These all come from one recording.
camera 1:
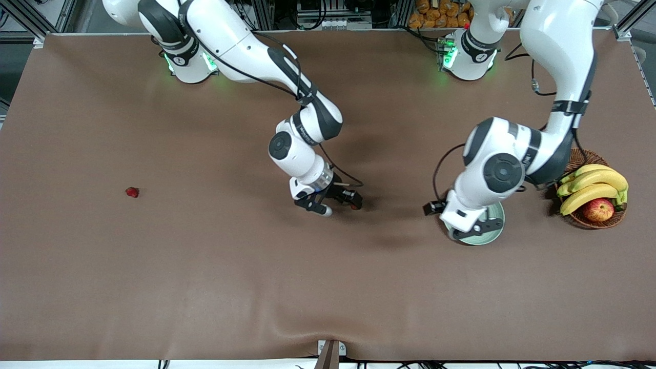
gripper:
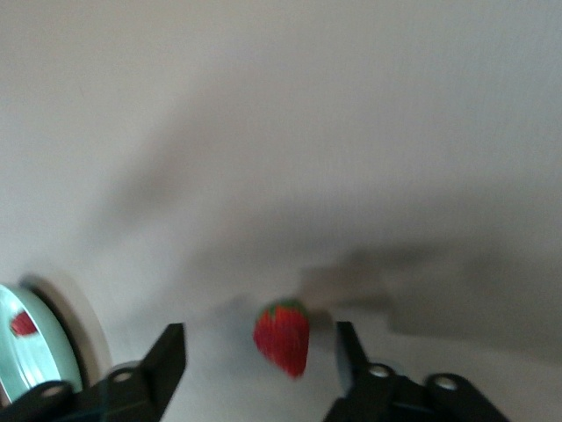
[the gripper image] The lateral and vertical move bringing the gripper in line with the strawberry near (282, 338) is one centimetre right and one centimetre down.
